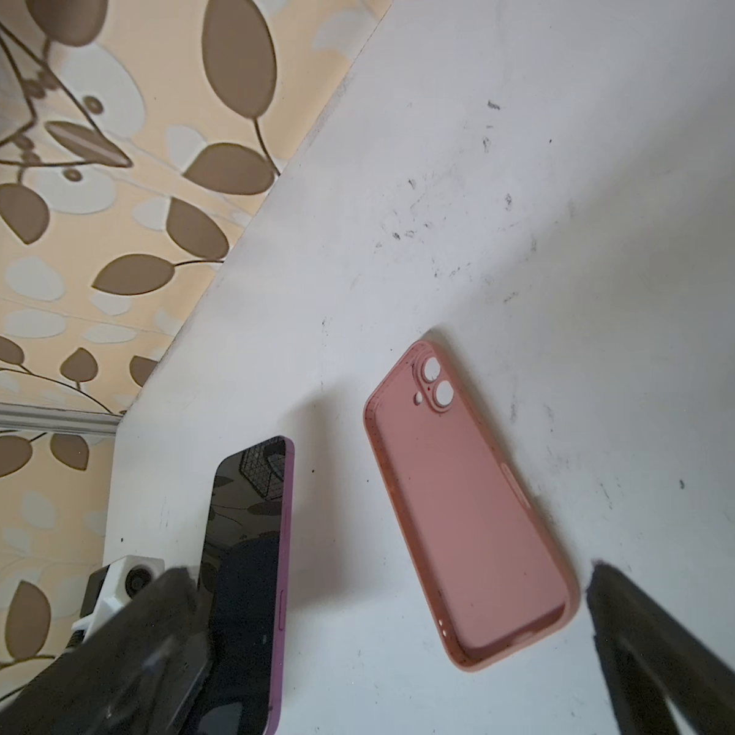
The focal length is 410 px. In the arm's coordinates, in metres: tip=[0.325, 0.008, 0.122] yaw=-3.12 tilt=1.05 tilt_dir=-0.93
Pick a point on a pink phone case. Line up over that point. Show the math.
Pink phone case: at (499, 583)
Going straight down, the gripper lands at: (584, 558)
Offset right in the picture: about -0.040 m
Offset up in the picture: about -0.013 m
Picture right, in the arm's axes = (cos(yaw), sin(yaw)) = (cos(-3.12), sin(-3.12)) = (-1.000, -0.022)
Picture up, in the arm's axes = (-sin(yaw), cos(yaw)) = (0.022, -1.000)
Move = offset right * picture right + offset up * picture up = -0.040 * (-1.000, -0.022) + (-0.013) * (0.022, -1.000) = (0.040, 0.014) m
New position = tip + move = (0.325, 0.008) + (0.040, 0.014) = (0.365, 0.022) m
Length of the move = sqrt(0.040^2 + 0.014^2) = 0.042 m
Lined up to begin with (within 0.02 m)? 0.042 >= 0.02, so no
